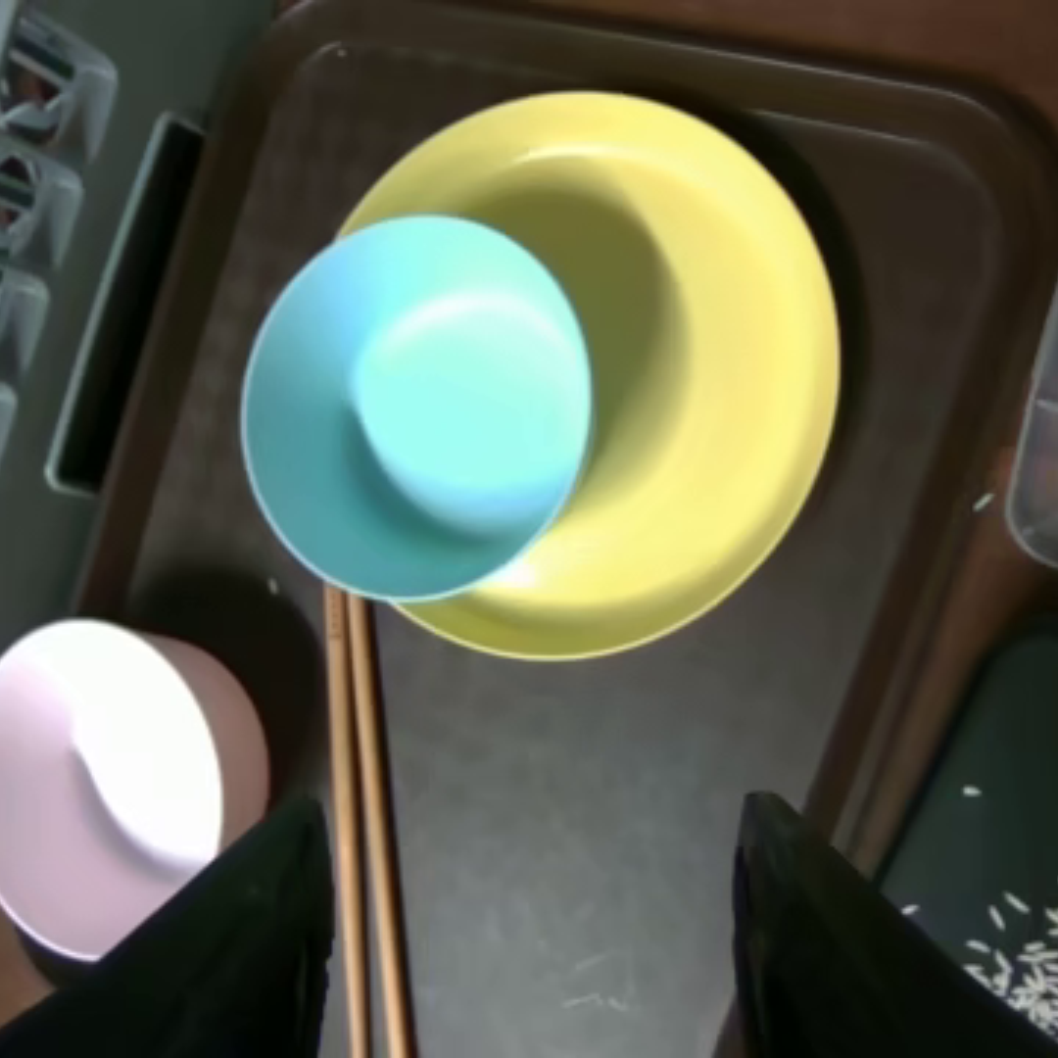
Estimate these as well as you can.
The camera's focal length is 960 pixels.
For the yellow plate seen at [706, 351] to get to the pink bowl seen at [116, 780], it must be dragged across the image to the left.
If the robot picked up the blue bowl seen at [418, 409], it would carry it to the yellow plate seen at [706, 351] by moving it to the right in the frame.
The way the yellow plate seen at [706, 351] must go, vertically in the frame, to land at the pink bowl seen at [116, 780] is down.
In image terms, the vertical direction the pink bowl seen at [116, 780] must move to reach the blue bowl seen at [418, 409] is up.
